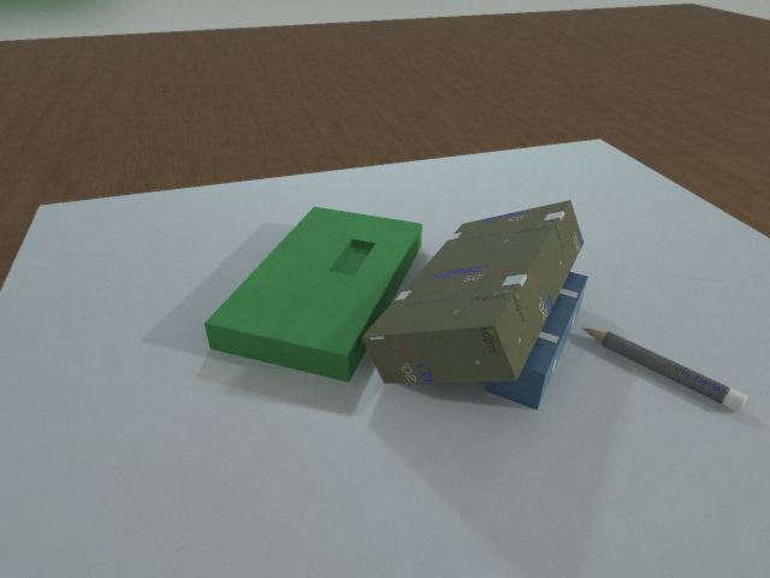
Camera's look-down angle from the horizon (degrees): 36
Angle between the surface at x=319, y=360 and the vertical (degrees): 0
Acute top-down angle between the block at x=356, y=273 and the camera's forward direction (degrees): 18
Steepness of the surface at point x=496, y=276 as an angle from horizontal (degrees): 27
